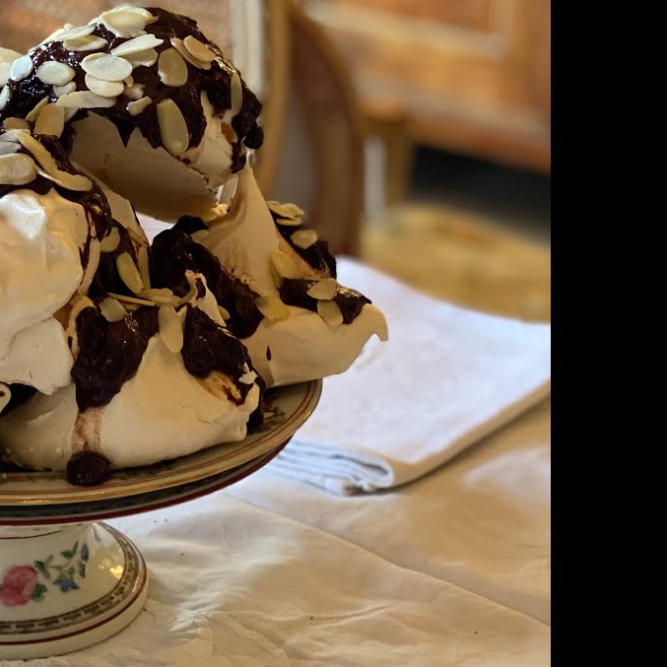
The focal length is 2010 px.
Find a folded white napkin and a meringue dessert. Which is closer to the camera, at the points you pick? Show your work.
Folded white napkin: pixel (415, 391), depth ≈ 96.0 cm
Meringue dessert: pixel (14, 258), depth ≈ 68.4 cm
Comparison: 68.4 < 96.0
Closer: meringue dessert
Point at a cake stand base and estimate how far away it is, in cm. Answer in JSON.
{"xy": [2, 587], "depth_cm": 77.4}
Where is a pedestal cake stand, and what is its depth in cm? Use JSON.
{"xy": [2, 531], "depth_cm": 77.1}
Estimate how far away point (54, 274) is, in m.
0.686
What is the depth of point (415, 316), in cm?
105.0
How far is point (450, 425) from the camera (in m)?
0.921
